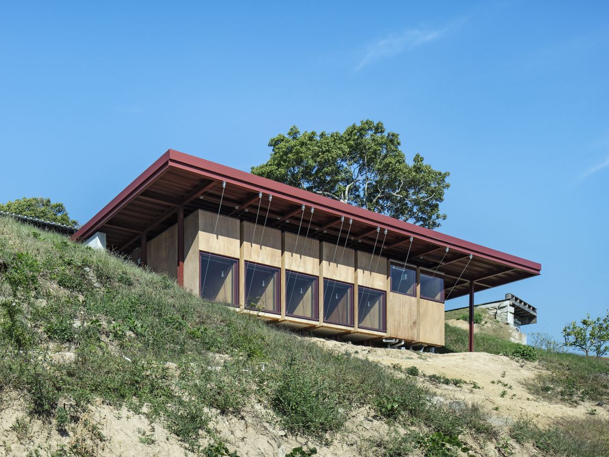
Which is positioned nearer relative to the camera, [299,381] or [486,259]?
[299,381]

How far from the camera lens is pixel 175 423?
966 cm

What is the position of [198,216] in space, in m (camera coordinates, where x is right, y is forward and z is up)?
(-3.02, 19.61, 0.34)

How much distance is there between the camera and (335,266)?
22546 millimetres

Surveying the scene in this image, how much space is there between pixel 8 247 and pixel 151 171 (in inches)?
180

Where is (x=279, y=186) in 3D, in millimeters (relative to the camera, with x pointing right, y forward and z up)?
(-729, 19875, 1210)

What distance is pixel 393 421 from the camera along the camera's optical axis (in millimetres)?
11960

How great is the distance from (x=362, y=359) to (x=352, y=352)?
2343 millimetres

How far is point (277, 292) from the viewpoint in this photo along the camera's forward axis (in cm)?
2080

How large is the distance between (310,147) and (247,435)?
28.9 meters

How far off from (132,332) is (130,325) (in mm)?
233

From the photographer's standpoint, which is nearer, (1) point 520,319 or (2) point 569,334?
(2) point 569,334

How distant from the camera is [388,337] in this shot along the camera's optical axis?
2375 cm

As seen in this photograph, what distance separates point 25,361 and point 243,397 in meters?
3.34

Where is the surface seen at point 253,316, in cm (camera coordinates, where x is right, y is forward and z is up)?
(-136, 1838, -235)

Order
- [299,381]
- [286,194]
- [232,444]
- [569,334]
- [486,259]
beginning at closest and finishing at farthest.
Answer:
[232,444] < [299,381] < [286,194] < [486,259] < [569,334]

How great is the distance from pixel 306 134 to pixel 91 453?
103ft

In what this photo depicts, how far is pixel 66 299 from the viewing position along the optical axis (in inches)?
520

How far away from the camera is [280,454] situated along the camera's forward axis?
9985 millimetres

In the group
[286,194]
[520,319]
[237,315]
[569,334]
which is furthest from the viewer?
[520,319]

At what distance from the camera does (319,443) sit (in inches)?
422

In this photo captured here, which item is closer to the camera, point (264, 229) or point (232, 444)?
point (232, 444)

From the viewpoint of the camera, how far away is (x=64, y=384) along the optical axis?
9517 millimetres
